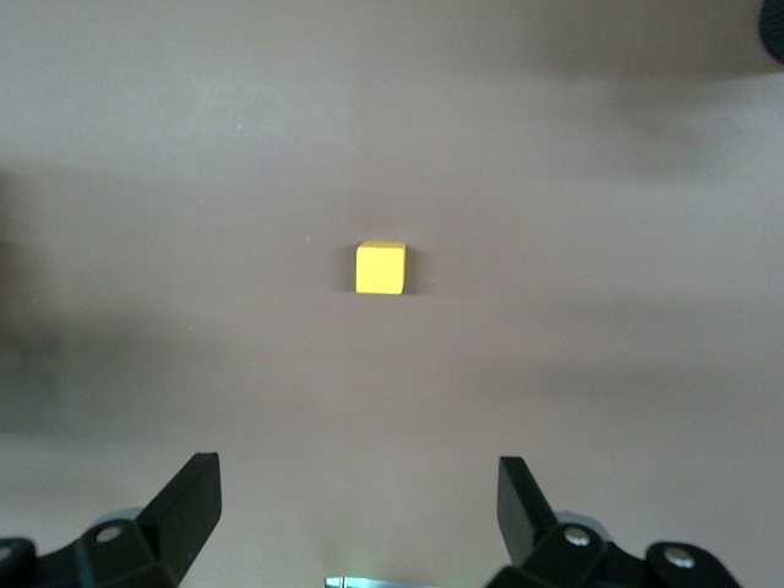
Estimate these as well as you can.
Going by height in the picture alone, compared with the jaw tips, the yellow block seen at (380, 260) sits higher.
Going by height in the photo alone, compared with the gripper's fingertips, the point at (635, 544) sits lower.
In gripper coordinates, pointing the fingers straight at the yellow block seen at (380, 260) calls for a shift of 1 mm left and 58 mm up.
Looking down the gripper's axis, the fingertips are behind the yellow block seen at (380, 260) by 347 mm.
